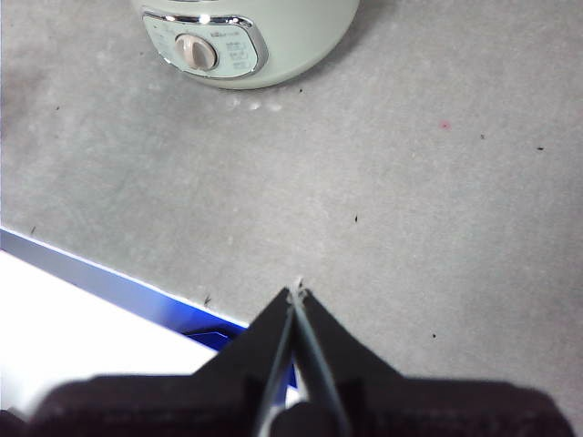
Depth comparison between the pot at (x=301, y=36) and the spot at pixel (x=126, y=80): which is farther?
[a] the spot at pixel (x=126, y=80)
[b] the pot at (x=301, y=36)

[a]

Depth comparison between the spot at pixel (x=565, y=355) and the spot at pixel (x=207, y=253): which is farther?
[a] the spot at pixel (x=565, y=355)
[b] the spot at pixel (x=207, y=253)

[b]

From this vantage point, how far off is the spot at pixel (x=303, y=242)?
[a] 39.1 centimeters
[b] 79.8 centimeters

[a]

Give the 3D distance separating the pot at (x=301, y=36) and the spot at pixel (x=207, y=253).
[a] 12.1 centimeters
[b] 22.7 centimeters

[b]

